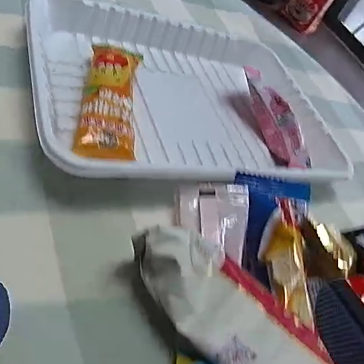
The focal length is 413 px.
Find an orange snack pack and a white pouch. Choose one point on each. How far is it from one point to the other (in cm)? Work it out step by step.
Orange snack pack: pixel (105, 110), depth ≈ 28.0 cm
White pouch: pixel (226, 324), depth ≈ 19.6 cm
Offset across the image ≈ 13.9 cm
Depth offset = 28.0 - 19.6 = 8.4 cm
Straight-line distance = √(offset across the image² + depth offset²) = √(13.9² + 8.4²) = 16.2 cm
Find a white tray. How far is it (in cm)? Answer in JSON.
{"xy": [207, 91], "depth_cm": 39.0}
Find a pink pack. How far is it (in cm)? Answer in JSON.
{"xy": [277, 124], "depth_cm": 35.5}
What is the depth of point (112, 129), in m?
0.273
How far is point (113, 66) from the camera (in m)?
0.305
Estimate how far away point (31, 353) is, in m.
0.178
